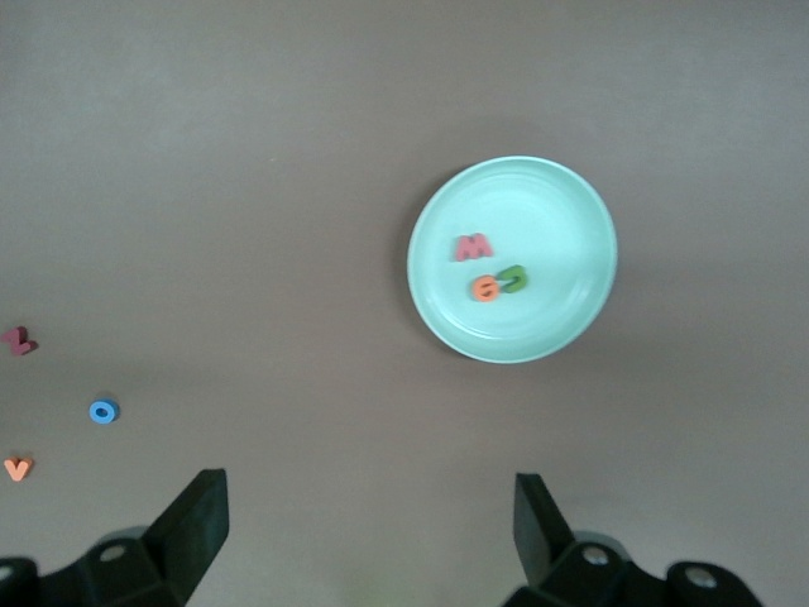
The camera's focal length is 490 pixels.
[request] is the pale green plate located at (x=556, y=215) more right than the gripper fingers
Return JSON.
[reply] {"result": true}
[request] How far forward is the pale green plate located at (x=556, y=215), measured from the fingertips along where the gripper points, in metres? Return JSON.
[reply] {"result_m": 0.318}
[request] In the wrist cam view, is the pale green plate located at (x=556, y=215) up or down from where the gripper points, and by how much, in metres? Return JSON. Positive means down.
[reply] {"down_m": -0.110}
